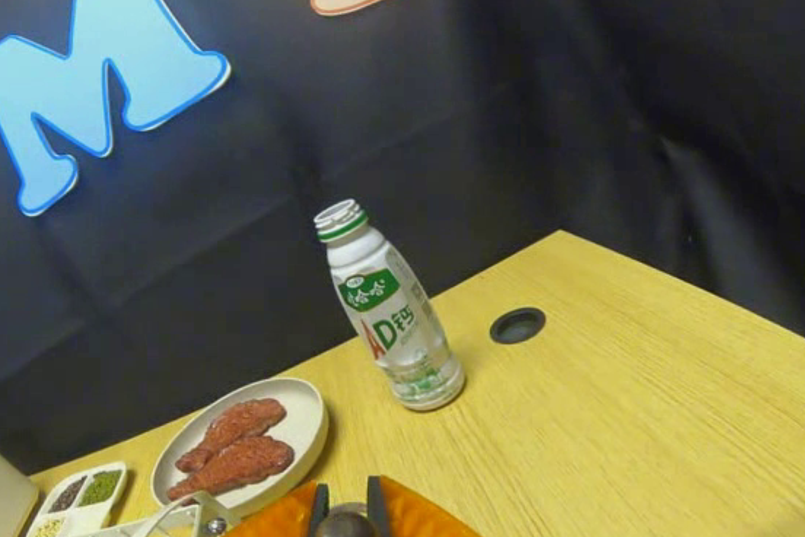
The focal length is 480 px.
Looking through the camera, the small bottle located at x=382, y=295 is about 12.9 in away.
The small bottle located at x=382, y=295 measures 2.2 in across.
